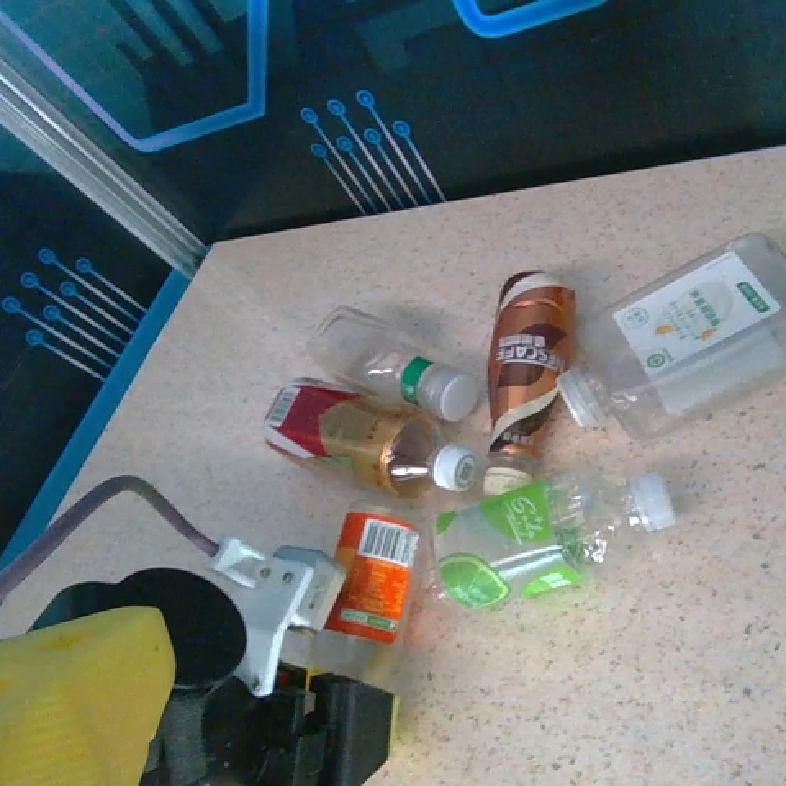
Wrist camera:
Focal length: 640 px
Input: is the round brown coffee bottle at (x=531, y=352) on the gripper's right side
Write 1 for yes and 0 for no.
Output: 1
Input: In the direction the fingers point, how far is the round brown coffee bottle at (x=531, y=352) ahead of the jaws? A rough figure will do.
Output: Estimated 0.34m.
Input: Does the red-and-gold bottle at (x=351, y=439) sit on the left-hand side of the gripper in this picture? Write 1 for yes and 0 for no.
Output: 1
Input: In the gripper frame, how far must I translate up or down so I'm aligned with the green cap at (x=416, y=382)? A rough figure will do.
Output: In the end effector's frame, the vertical correction needed to align with the green cap at (x=416, y=382) is 0.13m down.
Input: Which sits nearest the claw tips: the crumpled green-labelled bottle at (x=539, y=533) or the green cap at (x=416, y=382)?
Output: It's the crumpled green-labelled bottle.
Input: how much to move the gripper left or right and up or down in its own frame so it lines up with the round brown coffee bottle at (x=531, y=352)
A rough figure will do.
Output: It's 0.04m right and 0.09m down in the gripper's frame.
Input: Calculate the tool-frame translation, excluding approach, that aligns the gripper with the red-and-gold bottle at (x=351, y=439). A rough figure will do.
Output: The in-plane displacement from the gripper axis to the red-and-gold bottle at (x=351, y=439) amounts to 0.09m left and 0.16m down.
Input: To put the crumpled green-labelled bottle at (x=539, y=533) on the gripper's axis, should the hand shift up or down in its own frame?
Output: The gripper should go down.
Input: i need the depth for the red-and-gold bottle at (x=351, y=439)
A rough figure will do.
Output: 0.46m or so.
